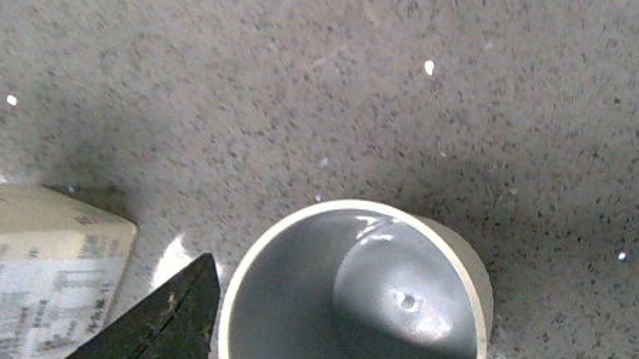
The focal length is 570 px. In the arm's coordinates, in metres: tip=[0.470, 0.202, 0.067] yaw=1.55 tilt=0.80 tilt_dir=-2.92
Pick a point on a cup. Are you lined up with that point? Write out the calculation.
Cup: pixel (355, 324)
Going straight down, the gripper lands at: (478, 275)
Error right in the picture ≈ -0.065 m
Error up in the picture ≈ -0.020 m
Picture right, in the arm's axes = (cos(yaw), sin(yaw)) = (cos(1.55), sin(1.55)) = (0.021, 1.000)
Picture up, in the arm's axes = (-sin(yaw), cos(yaw)) = (-1.000, 0.021)
Move = error right × picture right + error up × picture up = -0.065 × (0.021, 1.000) + (-0.020) × (-1.000, 0.021) = (0.019, -0.065) m
New position = tip + move = (0.470, 0.202) + (0.019, -0.065) = (0.489, 0.137) m
Length of the move = √(0.019² + (-0.065)²) = 0.068 m
Lined up (within 0.02 m)? 0.068 ≥ 0.02, so no
